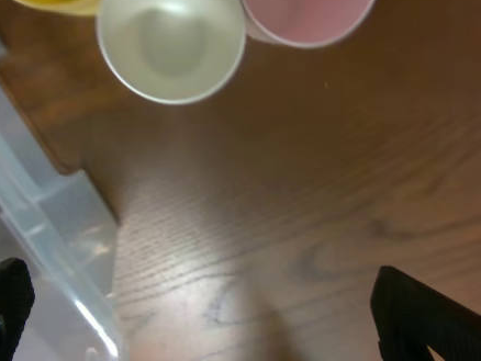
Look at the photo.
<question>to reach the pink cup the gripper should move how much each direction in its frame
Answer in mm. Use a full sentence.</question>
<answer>The arm brings its fingertips to the pink cup by translating the gripper 81 mm to the right, 70 mm up and 218 mm forward.</answer>
